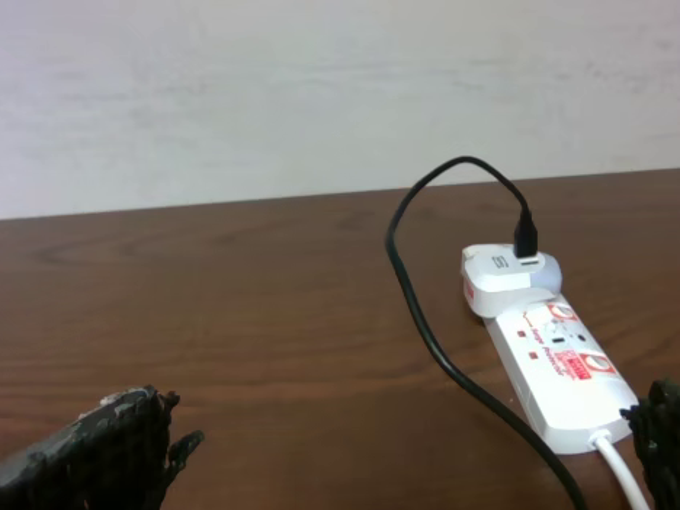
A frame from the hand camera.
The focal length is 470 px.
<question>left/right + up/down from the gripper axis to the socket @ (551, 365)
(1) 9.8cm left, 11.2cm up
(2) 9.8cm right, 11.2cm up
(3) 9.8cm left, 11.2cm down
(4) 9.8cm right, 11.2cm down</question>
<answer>4</answer>
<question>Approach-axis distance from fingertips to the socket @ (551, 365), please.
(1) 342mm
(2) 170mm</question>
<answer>2</answer>
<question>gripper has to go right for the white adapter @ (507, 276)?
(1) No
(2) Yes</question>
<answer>2</answer>
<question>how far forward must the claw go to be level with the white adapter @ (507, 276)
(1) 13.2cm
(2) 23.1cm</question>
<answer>2</answer>
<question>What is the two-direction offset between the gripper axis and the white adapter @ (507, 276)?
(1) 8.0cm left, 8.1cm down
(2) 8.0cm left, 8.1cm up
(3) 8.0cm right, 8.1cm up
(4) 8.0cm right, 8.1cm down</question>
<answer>4</answer>
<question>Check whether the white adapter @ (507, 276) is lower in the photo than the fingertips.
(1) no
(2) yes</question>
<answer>1</answer>
